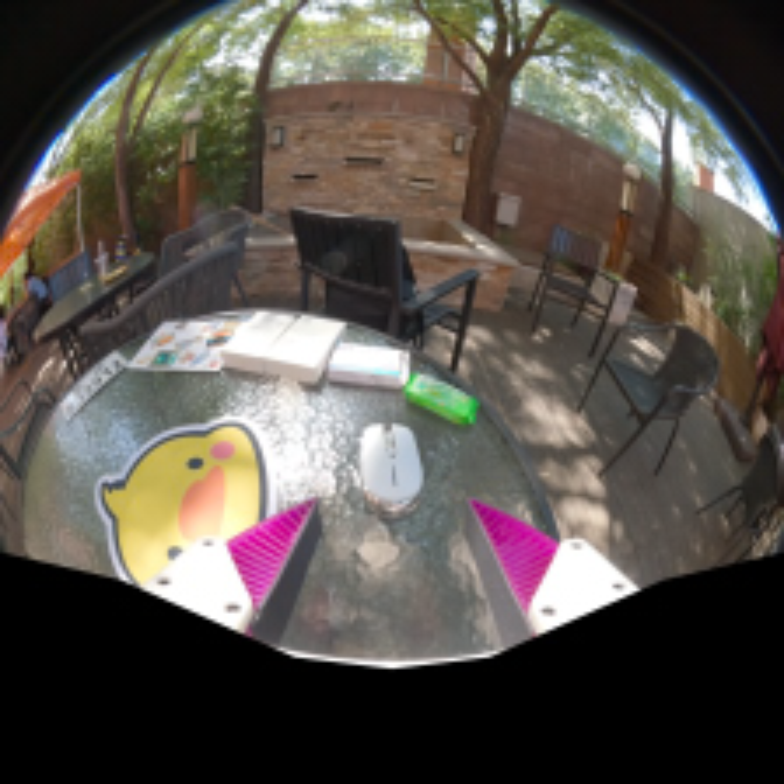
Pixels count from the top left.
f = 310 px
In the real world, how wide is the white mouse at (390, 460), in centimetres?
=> Roughly 5.6 cm
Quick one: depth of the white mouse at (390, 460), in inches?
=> Roughly 11.2 in
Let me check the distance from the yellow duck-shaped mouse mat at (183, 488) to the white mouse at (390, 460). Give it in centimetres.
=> Roughly 21.6 cm
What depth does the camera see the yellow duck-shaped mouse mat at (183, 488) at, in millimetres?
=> Roughly 245 mm
